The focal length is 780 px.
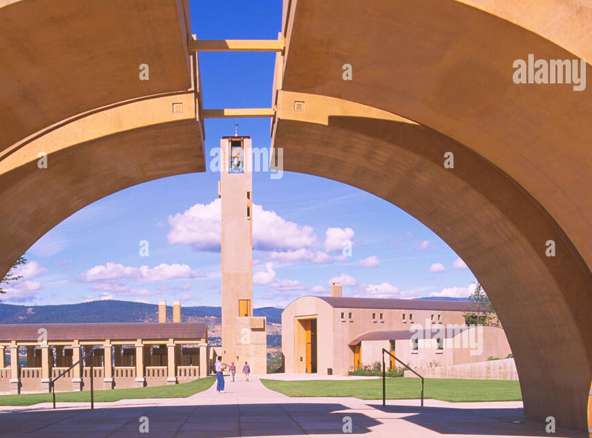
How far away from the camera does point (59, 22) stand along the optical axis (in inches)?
371

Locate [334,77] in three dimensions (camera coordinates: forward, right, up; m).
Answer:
(12.20, 0.60, 2.22)

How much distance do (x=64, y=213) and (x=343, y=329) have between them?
1866 inches

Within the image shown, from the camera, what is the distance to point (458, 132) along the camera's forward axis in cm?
1281

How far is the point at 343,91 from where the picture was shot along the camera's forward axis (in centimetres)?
1277

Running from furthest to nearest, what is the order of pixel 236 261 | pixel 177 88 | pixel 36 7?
pixel 236 261
pixel 177 88
pixel 36 7

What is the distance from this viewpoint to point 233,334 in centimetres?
5441

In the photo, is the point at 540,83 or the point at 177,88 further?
the point at 177,88

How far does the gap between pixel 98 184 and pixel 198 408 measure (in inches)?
287

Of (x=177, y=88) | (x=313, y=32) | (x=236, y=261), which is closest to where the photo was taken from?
(x=313, y=32)

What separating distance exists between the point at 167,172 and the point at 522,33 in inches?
438

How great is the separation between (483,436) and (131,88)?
858 cm

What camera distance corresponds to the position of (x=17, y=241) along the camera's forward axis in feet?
57.5

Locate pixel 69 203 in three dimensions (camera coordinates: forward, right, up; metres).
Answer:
(18.08, -5.37, 0.36)

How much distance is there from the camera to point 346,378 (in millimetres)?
48909

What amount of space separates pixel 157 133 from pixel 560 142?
8.20 meters

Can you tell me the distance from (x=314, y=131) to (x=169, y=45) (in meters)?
5.01

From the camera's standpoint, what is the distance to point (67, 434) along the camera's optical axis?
14470mm

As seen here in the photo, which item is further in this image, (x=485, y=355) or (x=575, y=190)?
(x=485, y=355)

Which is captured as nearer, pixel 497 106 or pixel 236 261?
pixel 497 106

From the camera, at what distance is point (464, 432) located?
14.9m

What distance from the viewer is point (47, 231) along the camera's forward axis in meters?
18.6

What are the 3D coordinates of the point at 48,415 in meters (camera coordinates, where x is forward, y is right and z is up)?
(19.51, -6.28, -5.00)
